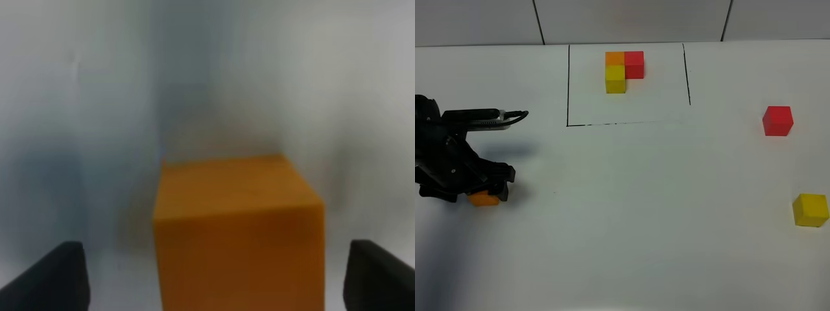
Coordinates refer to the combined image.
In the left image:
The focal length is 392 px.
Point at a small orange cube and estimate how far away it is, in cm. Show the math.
Position in the image: (237, 226)
Opposite edges: (153, 233), (324, 233)
Size in the image = 324 - 153 = 171 px
Actual size ≈ 4.1 cm
Depth = focal length · actual size / size in the image = 392 · 4.1 / 171 = 9.4 cm
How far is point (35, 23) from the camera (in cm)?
11.6
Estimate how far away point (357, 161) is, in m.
0.133
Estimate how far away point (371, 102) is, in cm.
12.8
